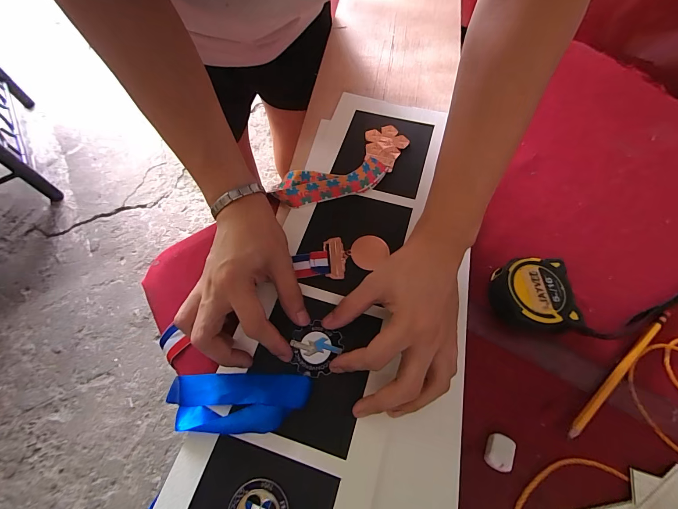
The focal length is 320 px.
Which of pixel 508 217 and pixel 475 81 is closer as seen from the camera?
pixel 475 81

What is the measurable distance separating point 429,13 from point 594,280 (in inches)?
18.39

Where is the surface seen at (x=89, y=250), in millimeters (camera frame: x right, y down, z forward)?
(-904, -14, 1161)

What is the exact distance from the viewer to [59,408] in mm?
934

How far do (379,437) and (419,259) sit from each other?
0.149m

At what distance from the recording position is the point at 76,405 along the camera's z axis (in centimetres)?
93.8

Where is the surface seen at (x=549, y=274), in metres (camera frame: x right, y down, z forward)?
(0.191, 0.018, 0.291)

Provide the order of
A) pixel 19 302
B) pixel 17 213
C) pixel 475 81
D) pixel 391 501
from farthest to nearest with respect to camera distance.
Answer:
pixel 17 213 → pixel 19 302 → pixel 475 81 → pixel 391 501

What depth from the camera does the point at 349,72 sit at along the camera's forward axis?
45.4 centimetres

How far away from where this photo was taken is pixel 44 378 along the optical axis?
0.973 metres

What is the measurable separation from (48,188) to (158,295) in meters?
1.292

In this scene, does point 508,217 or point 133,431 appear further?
point 133,431

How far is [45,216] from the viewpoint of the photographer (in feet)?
4.024

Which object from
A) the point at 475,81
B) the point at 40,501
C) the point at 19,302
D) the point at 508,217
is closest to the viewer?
the point at 475,81

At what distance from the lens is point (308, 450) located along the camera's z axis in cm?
25.4

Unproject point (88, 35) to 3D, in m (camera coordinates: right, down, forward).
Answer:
(-0.207, -0.181, 0.264)

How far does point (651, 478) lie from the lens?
25.0 cm

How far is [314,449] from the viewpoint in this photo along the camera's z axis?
0.255 meters

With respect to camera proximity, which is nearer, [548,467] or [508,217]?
[548,467]

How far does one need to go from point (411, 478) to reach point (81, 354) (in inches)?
45.30

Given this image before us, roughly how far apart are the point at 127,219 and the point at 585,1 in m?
1.387

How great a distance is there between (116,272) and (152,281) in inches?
38.44

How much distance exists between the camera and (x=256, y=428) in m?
0.255
